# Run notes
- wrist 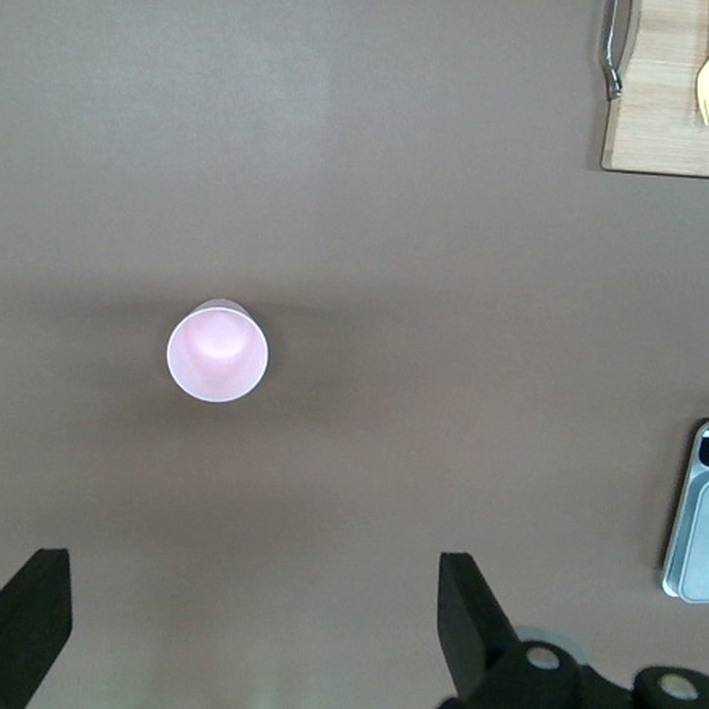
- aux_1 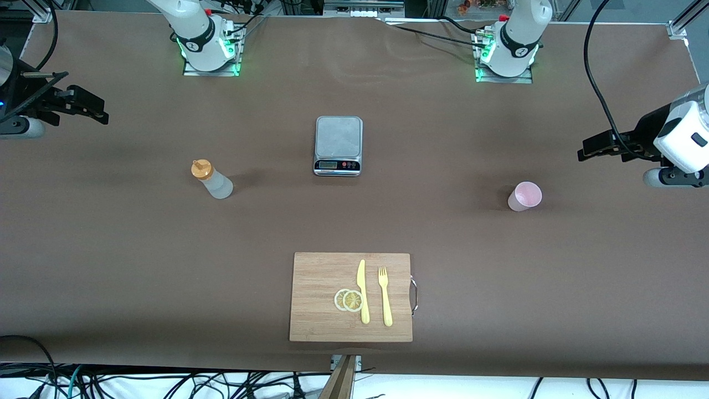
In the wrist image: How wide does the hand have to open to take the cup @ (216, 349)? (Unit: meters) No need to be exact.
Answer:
0.09
